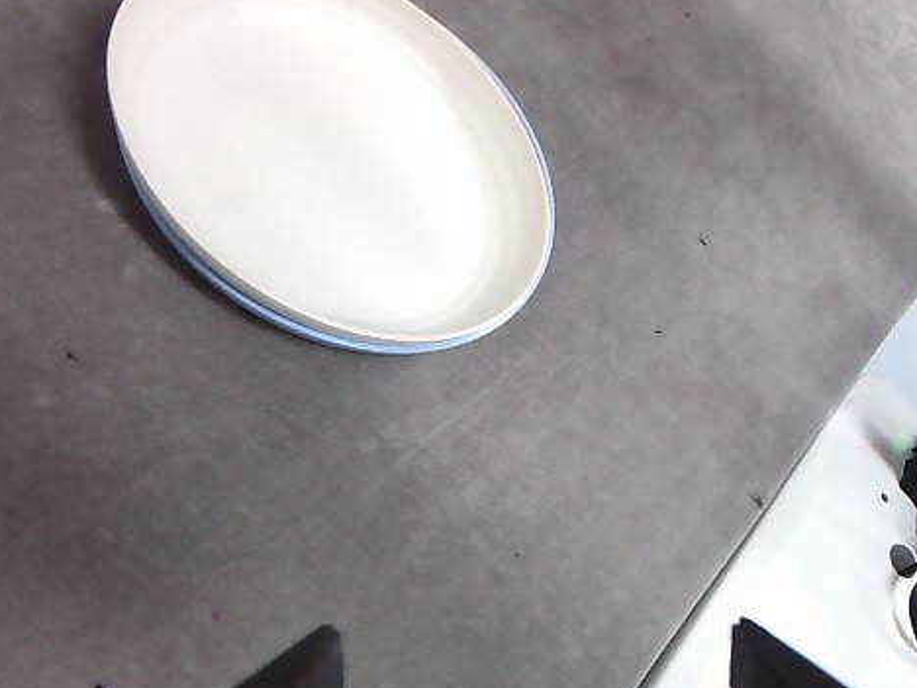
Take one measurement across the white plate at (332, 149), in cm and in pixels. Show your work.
Physical size ≈ 19.7 cm
Edges: (126, 156), (541, 156)
Size in the image = 541 − 126 = 415 px
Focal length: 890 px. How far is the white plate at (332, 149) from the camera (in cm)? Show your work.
Depth = focal length × physical size / size in the image = 890 × 19.7 / 415 = 42.2 cm
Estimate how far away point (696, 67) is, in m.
0.591
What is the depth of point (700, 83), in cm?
58.7
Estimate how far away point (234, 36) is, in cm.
41.1
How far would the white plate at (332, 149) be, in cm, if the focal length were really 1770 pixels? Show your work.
Depth = focal length × physical size / size in the image = 1770 × 19.7 / 415 = 84.0 cm
